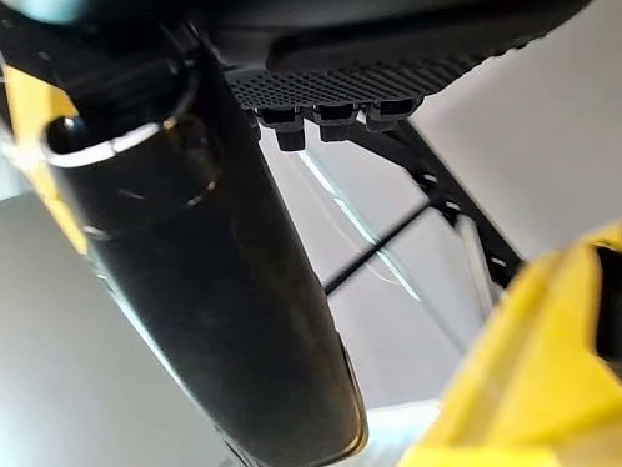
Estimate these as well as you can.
The depth of the spot at 259,400 minus the depth of the spot at 237,23 comes out to 2.3 cm.
The spot at 287,450 is at a depth of 7.8 cm.
From the lens, the spot at 282,239 is about 6.3 cm away.
